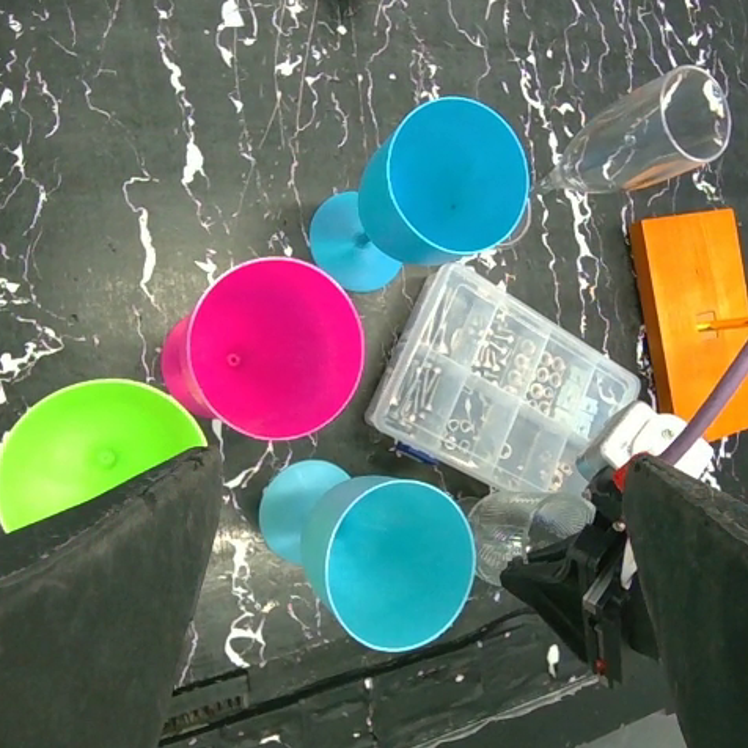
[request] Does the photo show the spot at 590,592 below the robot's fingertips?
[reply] Yes.
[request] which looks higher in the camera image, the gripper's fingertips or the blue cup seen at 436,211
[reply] In the camera image, the blue cup seen at 436,211 appears higher than the gripper's fingertips.
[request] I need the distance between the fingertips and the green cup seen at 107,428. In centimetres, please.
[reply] 18.9 centimeters away.
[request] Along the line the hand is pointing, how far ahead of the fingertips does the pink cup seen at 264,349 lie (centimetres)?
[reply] Around 18.8 centimeters to go.
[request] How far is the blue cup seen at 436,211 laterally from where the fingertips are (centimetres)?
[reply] 0.6 centimeters right or so.
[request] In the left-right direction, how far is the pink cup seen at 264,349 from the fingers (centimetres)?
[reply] Roughly 9.5 centimeters left.
